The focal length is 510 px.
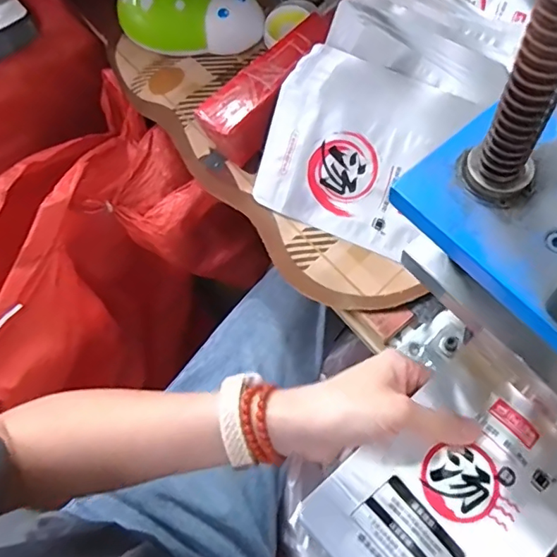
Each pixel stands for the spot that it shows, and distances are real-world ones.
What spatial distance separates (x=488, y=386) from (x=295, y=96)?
0.29 meters

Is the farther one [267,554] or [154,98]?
[154,98]

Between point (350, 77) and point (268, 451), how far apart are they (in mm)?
317

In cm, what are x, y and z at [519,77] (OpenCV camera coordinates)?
(8.5, -7.1, 16.5)

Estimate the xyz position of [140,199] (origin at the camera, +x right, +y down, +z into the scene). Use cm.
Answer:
(-16.3, -9.7, 62.2)

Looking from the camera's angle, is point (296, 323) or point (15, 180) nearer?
point (296, 323)

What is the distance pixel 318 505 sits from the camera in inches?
13.89

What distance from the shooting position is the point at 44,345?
0.62m

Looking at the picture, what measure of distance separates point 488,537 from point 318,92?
1.199 feet

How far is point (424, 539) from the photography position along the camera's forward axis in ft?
1.10

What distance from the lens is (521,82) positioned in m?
0.17

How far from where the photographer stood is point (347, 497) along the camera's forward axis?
348 mm

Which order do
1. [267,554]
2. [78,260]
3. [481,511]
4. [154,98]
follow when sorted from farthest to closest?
[78,260], [154,98], [267,554], [481,511]

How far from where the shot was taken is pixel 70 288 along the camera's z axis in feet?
1.98

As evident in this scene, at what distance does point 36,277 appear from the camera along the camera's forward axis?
1.903 ft

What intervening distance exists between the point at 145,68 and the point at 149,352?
410 millimetres

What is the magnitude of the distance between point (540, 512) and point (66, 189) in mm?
530

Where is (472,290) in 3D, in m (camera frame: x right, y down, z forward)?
(0.115, 0.007, 0.292)

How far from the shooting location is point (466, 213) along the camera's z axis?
21.6 centimetres

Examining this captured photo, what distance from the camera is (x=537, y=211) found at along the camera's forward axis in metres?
0.21

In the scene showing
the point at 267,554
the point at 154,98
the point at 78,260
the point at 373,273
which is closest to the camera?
the point at 373,273

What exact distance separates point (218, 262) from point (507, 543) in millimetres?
463
